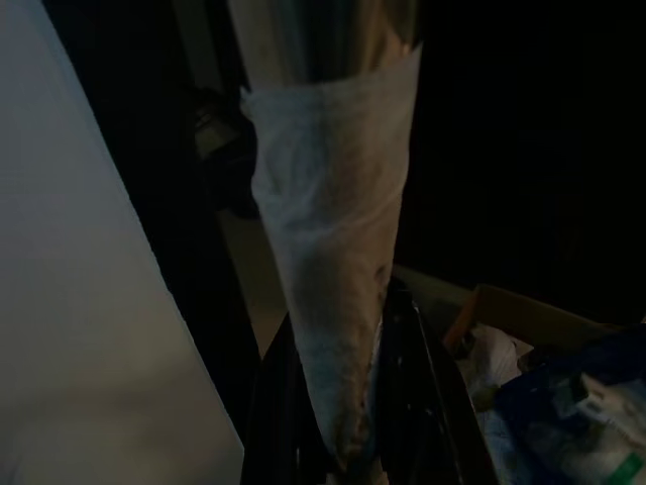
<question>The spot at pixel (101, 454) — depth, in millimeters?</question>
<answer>274 millimeters</answer>
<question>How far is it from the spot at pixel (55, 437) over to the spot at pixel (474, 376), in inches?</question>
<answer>26.0 inches</answer>
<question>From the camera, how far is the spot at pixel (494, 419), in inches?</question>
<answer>24.0 inches</answer>
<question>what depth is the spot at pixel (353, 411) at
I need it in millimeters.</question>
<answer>67 millimeters</answer>
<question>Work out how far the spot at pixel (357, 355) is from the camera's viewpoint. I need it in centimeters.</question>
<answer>6.2 centimeters</answer>
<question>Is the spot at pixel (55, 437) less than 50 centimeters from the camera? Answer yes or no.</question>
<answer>yes</answer>
